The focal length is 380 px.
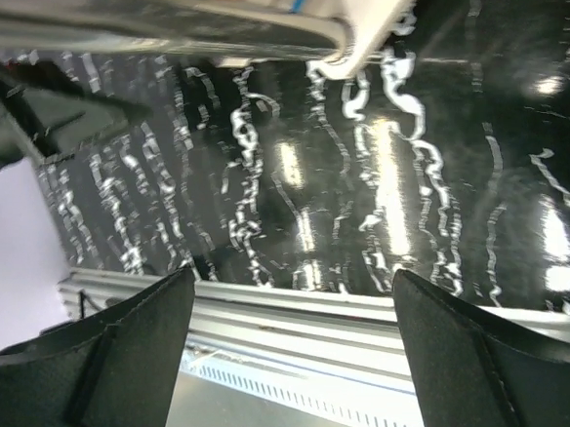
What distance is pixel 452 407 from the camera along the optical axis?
0.090m

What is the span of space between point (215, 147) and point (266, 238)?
117 millimetres

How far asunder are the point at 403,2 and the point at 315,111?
134 mm

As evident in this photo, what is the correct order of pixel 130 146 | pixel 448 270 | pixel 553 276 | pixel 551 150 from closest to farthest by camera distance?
pixel 551 150, pixel 553 276, pixel 448 270, pixel 130 146

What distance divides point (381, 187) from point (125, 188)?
1.288 ft

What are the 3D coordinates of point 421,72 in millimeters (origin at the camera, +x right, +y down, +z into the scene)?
(102, -106, 286)

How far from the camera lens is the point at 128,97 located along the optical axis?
497 mm

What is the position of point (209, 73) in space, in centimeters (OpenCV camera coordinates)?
(-7.9, -14.7, 40.7)

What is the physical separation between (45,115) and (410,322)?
343 mm

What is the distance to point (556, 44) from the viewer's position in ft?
0.771

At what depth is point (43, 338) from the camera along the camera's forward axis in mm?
80

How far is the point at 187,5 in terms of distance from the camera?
148 millimetres

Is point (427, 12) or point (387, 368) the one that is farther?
point (387, 368)

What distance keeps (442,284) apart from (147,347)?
0.282 metres

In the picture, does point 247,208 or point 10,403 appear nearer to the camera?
point 10,403

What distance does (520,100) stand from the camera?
0.833 ft

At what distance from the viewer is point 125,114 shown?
0.351 metres

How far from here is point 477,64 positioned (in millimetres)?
263

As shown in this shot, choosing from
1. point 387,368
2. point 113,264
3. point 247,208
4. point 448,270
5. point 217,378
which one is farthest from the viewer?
point 113,264

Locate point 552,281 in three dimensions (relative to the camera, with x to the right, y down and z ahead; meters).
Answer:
(0.199, 0.050, 0.273)

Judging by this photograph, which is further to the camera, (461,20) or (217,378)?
(217,378)

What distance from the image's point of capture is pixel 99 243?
2.179ft

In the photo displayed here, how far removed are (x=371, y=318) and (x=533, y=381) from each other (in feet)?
1.090
